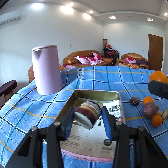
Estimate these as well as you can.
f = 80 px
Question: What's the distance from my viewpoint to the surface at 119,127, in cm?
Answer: Around 6.5 cm.

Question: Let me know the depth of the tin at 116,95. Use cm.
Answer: Around 23.8 cm.

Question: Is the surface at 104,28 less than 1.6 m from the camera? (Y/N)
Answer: N.

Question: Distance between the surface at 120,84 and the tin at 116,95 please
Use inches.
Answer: Around 6.4 in.

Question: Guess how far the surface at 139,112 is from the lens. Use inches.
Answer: Around 7.7 in.

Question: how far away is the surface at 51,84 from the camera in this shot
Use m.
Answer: Around 0.326 m.

